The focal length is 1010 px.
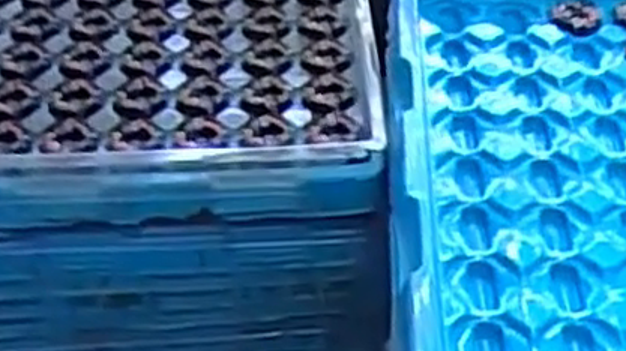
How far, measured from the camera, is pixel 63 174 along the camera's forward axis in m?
0.564

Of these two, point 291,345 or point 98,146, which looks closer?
point 98,146

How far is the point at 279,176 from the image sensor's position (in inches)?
22.27

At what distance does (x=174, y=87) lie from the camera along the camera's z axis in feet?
2.053

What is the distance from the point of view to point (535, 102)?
1.882 ft

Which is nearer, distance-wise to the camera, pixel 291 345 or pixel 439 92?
pixel 439 92

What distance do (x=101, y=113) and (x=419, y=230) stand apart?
8.97 inches

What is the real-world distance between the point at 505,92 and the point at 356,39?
118mm

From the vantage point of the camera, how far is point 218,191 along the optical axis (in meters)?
0.566

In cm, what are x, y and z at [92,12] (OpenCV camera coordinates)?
(-15.0, -11.1, 68.6)

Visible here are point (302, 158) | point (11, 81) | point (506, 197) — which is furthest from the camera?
point (11, 81)

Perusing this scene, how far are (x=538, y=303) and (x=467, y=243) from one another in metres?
0.051

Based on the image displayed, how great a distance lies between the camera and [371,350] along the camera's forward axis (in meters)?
0.672

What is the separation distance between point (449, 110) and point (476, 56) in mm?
57

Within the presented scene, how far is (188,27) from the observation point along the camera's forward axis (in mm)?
674

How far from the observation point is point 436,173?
526 mm

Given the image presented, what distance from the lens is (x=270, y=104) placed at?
0.608 meters

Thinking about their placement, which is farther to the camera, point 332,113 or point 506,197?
point 332,113

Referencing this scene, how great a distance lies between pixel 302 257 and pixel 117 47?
0.189m

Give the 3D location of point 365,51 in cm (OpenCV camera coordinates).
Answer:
(3.4, -7.9, 64.5)

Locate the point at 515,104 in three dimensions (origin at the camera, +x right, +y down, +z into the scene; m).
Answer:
(0.116, -0.041, 0.573)

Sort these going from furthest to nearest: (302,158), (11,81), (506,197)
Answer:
1. (11,81)
2. (302,158)
3. (506,197)
